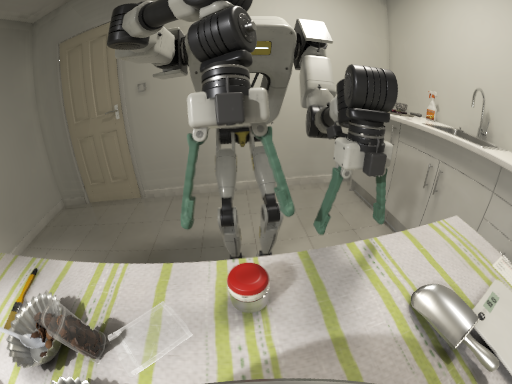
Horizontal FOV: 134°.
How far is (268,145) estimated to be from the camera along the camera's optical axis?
274 millimetres

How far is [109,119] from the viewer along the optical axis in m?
1.822

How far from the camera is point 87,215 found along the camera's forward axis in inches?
76.57

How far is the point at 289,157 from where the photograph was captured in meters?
2.273

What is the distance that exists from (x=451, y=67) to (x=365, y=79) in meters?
1.904

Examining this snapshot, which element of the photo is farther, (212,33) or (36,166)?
(36,166)

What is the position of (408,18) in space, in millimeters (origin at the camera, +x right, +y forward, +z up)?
(1545, 1316, 1757)

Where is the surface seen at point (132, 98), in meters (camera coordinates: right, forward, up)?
(-1.215, 1.773, 0.920)

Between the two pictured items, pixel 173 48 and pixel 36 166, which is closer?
pixel 173 48

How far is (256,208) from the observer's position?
2014 mm

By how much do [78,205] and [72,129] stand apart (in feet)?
3.213

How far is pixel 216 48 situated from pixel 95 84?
2.316 metres

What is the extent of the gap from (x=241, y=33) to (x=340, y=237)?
5.291 ft

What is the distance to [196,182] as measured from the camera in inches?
89.50

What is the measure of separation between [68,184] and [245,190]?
2.277 metres

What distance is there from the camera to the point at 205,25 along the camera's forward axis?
0.213 metres

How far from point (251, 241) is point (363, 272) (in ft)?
4.219

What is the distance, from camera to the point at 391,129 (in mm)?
1431

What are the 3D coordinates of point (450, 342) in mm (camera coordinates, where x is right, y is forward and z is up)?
(297, 179, -230)

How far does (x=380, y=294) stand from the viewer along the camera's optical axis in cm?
30.3

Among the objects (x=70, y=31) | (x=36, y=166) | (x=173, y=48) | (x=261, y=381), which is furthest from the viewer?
(x=36, y=166)

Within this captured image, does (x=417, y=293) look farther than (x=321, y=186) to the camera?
No

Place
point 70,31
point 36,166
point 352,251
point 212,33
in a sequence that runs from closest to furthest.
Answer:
point 212,33
point 352,251
point 70,31
point 36,166
